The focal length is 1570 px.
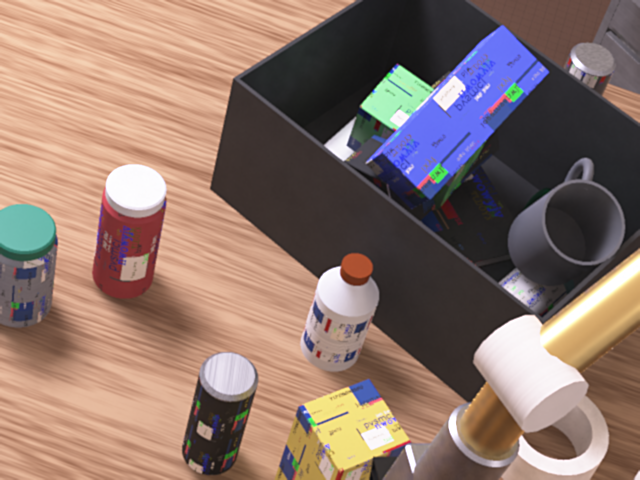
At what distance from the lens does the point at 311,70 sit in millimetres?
1702

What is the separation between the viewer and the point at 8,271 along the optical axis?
1.467 metres

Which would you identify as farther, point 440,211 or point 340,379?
point 440,211

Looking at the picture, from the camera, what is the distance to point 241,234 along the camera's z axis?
1.670 meters

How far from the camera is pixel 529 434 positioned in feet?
5.170

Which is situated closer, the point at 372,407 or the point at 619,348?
the point at 372,407

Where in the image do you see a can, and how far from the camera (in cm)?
[219, 413], 139.0 cm

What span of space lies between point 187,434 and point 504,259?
44.7 centimetres

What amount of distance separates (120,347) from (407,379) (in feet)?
0.955

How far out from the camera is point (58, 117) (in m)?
1.727

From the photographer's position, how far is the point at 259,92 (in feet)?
5.361

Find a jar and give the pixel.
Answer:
(129,231)

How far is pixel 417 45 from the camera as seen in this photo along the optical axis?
1.808 meters

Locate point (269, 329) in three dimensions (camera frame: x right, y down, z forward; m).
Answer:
(-0.051, 0.091, 1.597)

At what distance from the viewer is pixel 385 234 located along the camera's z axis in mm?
1538

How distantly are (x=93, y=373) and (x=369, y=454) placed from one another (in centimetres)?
35.0

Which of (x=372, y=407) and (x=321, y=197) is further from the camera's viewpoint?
(x=321, y=197)

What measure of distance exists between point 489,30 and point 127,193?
0.475m

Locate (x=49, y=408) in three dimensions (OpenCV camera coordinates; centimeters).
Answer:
(-25.7, 16.0, 148.7)
